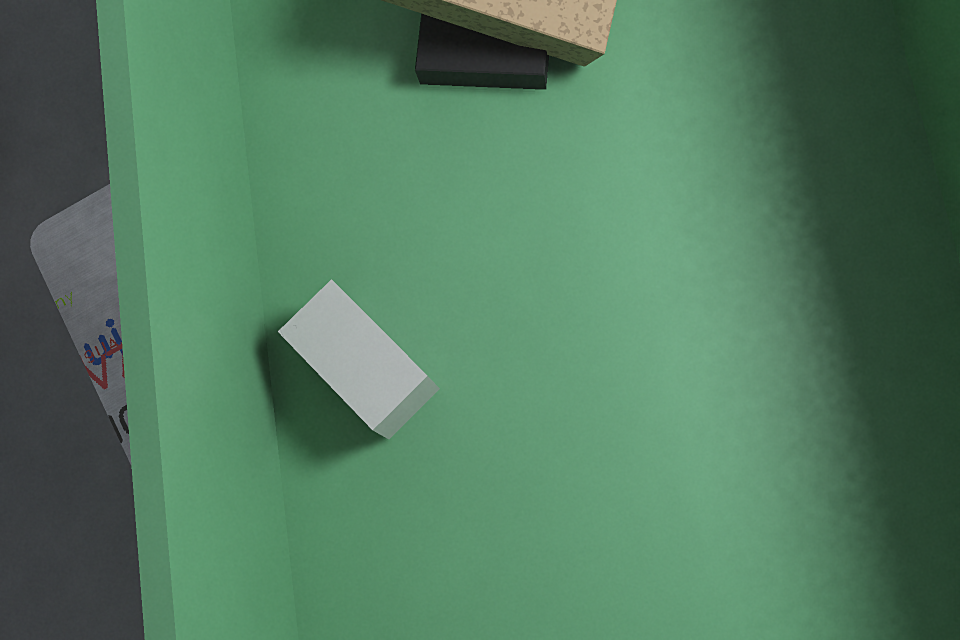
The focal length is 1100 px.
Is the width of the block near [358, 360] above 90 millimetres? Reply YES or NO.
NO

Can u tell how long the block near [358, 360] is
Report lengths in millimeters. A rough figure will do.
The object referred to as the block near [358, 360] is roughly 80 millimetres long.

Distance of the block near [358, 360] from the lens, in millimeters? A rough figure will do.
The range from the camera to the block near [358, 360] is 558 millimetres.

